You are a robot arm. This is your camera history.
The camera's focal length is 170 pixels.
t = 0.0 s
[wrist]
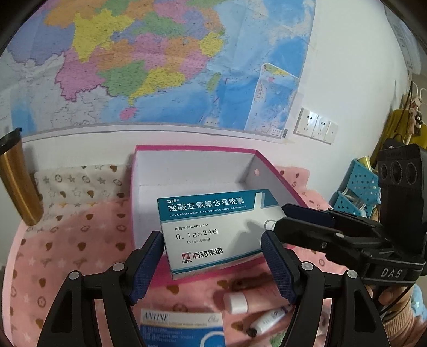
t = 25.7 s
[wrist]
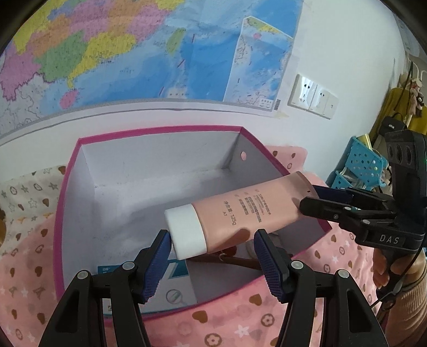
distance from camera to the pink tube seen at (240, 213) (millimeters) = 131
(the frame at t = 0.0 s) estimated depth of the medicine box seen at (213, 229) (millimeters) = 118
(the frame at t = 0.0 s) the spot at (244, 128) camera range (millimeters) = 409
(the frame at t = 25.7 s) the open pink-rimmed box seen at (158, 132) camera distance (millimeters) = 250
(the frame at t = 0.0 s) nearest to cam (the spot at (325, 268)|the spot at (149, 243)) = spot at (149, 243)
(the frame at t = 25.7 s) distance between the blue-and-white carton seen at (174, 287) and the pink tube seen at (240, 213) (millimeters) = 123
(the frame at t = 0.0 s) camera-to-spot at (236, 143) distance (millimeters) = 428
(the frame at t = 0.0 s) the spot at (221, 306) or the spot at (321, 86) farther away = spot at (321, 86)
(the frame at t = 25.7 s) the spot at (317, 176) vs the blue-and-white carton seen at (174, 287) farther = spot at (317, 176)
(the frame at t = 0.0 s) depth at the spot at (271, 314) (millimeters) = 171
